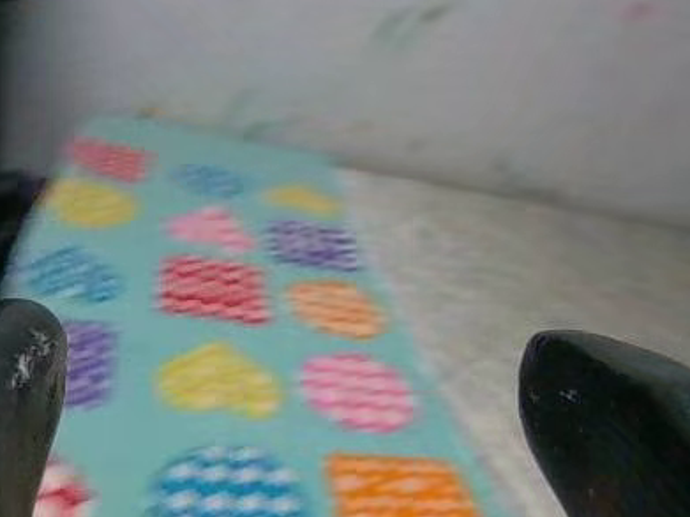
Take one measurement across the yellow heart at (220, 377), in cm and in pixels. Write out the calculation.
True size ≈ 12.0 cm
Edge pixels: (160, 371), (275, 384)
Size in the image = √((275 - 160)² + (384 - 371)²) = 116 px
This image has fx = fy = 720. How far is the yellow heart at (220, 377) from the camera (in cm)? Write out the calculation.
Distance = focal length · true size / size in the image = 720 · 12.0 / 116 = 74.5 cm
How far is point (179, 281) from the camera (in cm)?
87.2
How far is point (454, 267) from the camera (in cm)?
109.7
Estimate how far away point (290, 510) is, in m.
0.597
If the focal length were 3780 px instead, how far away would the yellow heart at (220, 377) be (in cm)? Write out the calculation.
Distance = focal length · true size / size in the image = 3780 · 12.0 / 116 = 391.0 cm
